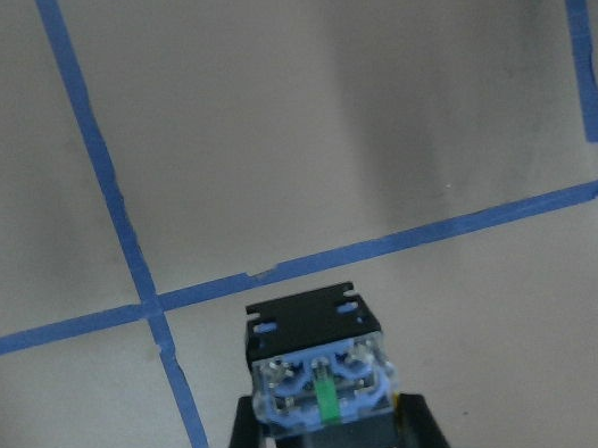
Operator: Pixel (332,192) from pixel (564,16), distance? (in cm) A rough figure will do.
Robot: I'd say 14 centimetres.
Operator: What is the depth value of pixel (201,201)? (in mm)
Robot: Its depth is about 270 millimetres.
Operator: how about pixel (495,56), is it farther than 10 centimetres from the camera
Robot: yes
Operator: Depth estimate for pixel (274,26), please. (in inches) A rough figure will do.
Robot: About 10 inches from the camera.
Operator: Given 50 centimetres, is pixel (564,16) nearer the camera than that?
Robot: yes
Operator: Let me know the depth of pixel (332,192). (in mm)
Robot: 270 millimetres or so.
